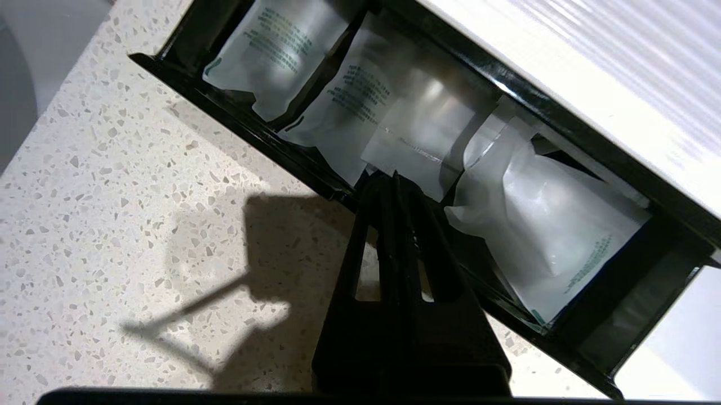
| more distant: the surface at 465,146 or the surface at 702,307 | The surface at 702,307. |
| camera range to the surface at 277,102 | 7 inches. |
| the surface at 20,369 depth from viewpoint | 8 inches. |
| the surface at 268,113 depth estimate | 7 inches. |
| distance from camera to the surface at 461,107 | 6 inches. |
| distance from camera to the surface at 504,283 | 6 inches. |
